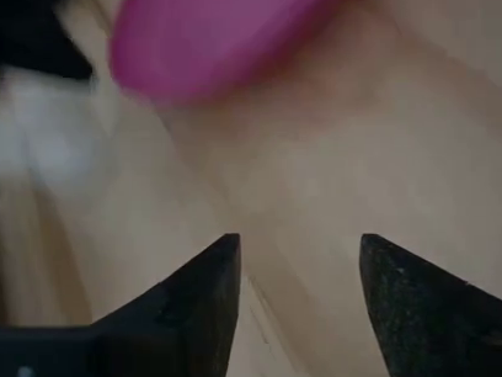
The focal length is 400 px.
the pink plate at pixel (213, 14) left-right relation to gripper	left
Wrist-cam up/down from the gripper's centerline toward the pink plate at pixel (213, 14)	up
the pink plate at pixel (213, 14) forward offset from the fingertips along the gripper's axis	19.5 cm
